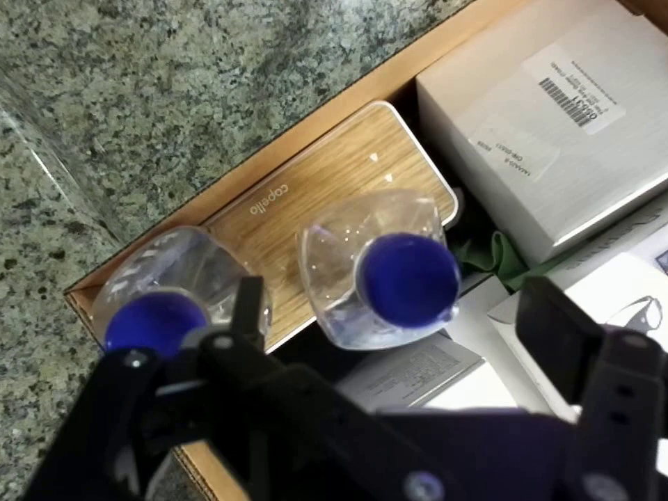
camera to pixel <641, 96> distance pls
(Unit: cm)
32.3 centimeters
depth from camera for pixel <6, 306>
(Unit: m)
0.359 meters
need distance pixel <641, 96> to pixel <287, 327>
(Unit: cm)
26.0 centimeters
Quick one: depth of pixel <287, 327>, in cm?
33.4 centimeters
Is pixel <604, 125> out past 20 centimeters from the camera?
yes
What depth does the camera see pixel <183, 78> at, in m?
0.484 meters
